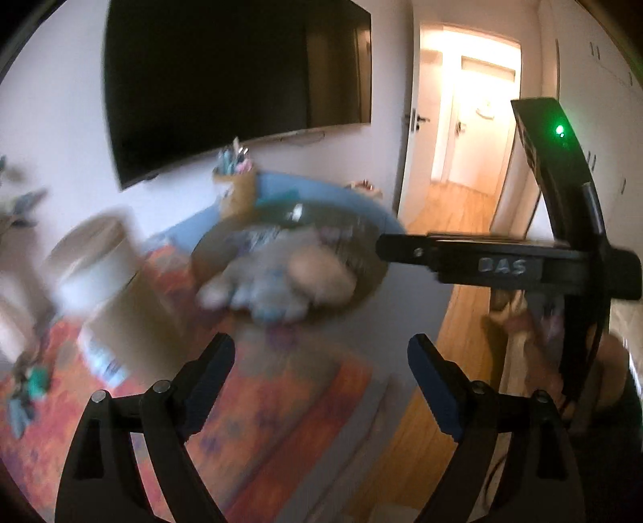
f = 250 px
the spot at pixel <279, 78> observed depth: 47.8 cm.
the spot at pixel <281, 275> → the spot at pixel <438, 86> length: 236.6 cm.
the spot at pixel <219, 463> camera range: 16.4 cm.
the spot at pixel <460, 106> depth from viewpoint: 243.2 cm.
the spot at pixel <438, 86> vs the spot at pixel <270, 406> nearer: The spot at pixel <270, 406>.
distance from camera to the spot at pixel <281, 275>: 26.5 cm.
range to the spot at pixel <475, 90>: 215.0 cm.
